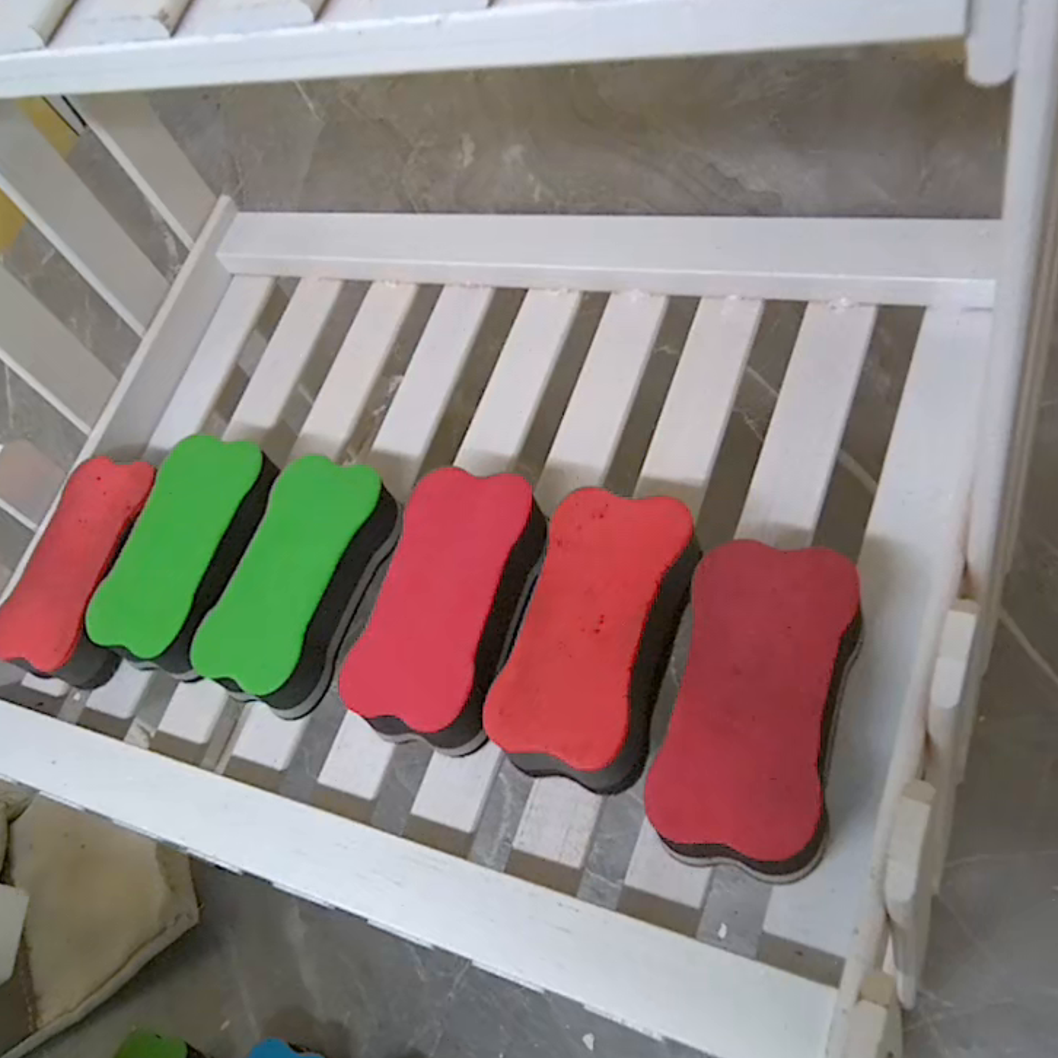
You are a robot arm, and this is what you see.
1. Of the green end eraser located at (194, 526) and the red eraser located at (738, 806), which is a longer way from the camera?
the green end eraser
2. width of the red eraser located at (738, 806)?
~0.034 m
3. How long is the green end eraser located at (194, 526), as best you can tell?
~0.071 m
